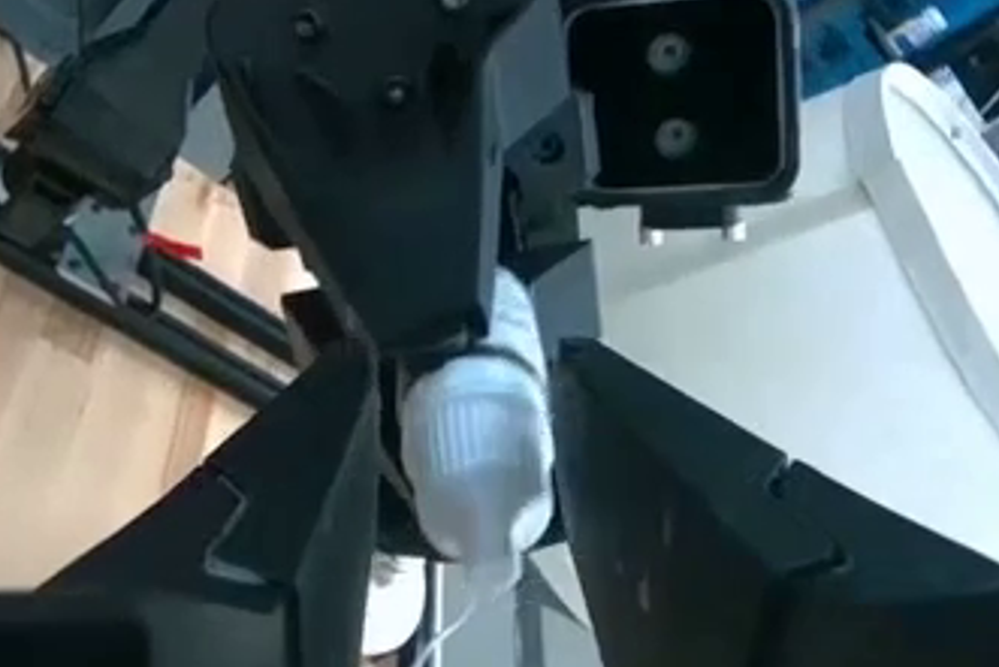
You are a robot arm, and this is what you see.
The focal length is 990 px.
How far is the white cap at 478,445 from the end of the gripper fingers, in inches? 0.2in.
